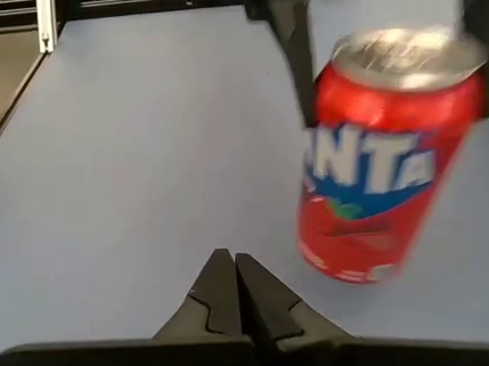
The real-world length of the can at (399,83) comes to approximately 0.131 metres.
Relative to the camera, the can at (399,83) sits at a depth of 0.145 metres.
